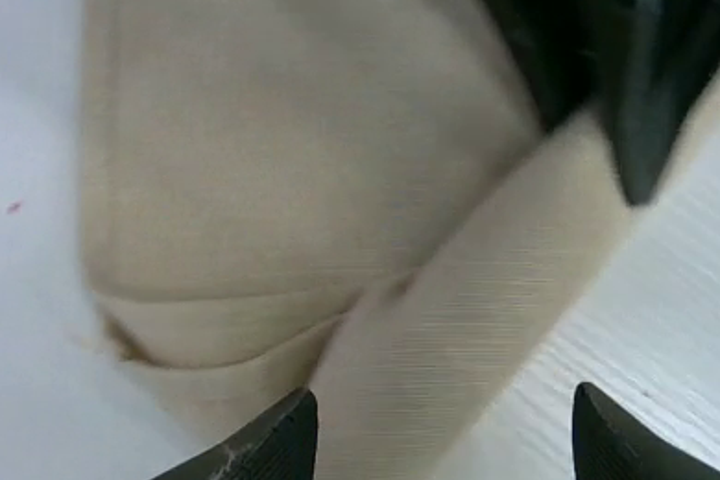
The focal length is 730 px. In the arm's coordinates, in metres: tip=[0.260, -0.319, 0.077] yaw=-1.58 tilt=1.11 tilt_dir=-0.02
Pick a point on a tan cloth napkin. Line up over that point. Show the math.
Tan cloth napkin: at (331, 205)
Where the gripper would land: (436, 422)
Gap right in the picture ≈ -0.033 m
Gap up in the picture ≈ 0.067 m
Picture right, in the arm's axes = (cos(yaw), sin(yaw)) = (cos(-1.58), sin(-1.58)) = (-0.009, -1.000)
Picture up, in the arm's axes = (-sin(yaw), cos(yaw)) = (1.000, -0.009)
Move = gap right · picture right + gap up · picture up = -0.033 · (-0.009, -1.000) + 0.067 · (1.000, -0.009) = (0.067, 0.032) m
New position = tip + move = (0.260, -0.319) + (0.067, 0.032) = (0.327, -0.287) m
Length of the move = √(0.067² + 0.032²) = 0.074 m
Lined up before moving (within 0.02 m)? 0.074 ≥ 0.02, so no
